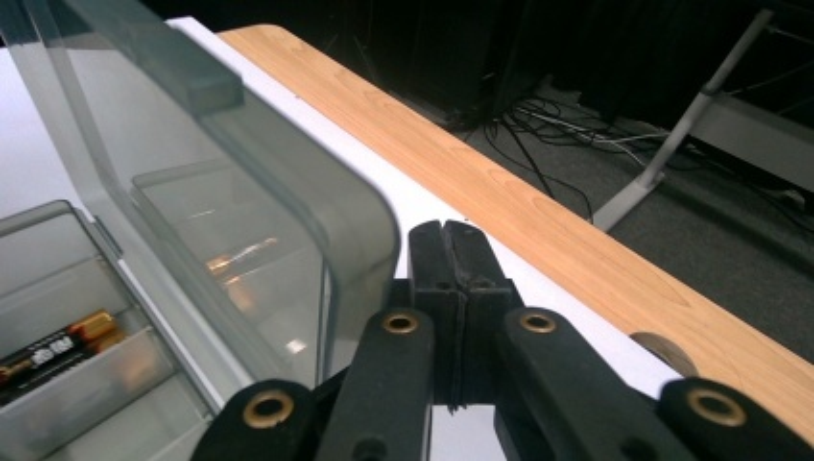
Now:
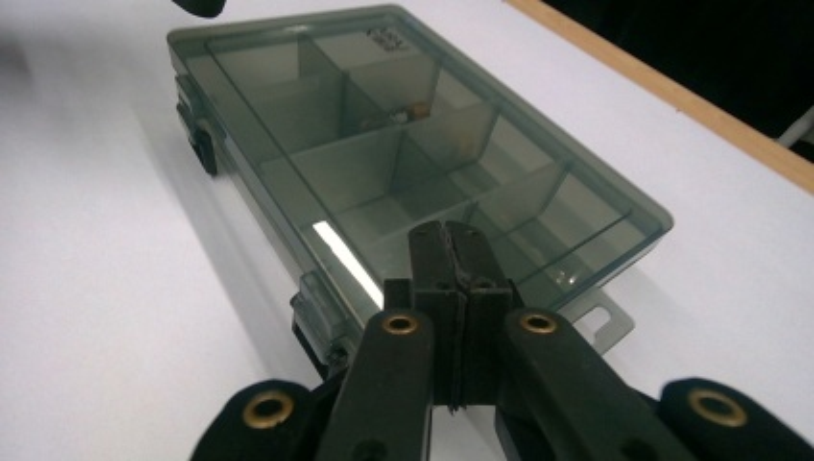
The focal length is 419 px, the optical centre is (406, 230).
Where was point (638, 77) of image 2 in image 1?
[451, 163]
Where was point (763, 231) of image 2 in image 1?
hidden
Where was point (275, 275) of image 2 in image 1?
out of view
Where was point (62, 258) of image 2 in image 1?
out of view
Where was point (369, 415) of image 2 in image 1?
on the gripper
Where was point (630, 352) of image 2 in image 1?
out of view
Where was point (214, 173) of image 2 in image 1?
out of view
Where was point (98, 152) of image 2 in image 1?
out of view
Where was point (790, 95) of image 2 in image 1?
[676, 91]
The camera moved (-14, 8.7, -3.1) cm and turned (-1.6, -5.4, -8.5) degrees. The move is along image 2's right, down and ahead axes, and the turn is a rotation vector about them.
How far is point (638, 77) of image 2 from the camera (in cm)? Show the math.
In image 1: (451, 163)
Lens distortion: small
With the camera's turn undone = (451, 163) rotated by (1.6, 5.4, 8.5) degrees = (502, 160)
Disparity in x = 502 - 638 = -136 px
Pixels from centre = 502 - 406 = 96 px
Depth = (focal length * move right - pixels from centre * move ahead) / disparity = (419 * (-14) - 96 * (-3.1)) / (-136) = (-5866 - (-297.6)) / (-136) = -5568.4 / (-136) = 40.9 cm
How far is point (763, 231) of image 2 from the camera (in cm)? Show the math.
In image 1: hidden, so can't triangulate
Depth ≈ 24.6 cm
